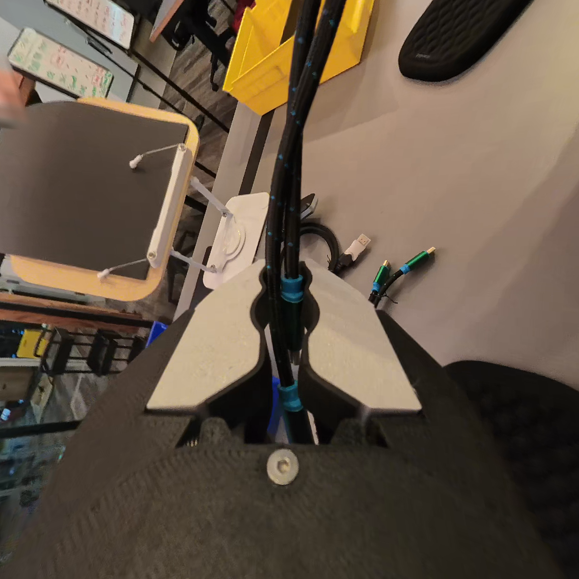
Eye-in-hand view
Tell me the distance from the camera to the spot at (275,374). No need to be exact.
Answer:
42 cm
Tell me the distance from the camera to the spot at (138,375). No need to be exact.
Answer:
7 cm
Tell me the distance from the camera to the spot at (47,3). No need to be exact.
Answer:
109 cm
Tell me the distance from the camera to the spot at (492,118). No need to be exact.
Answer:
30 cm
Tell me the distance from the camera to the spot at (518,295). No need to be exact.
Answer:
25 cm
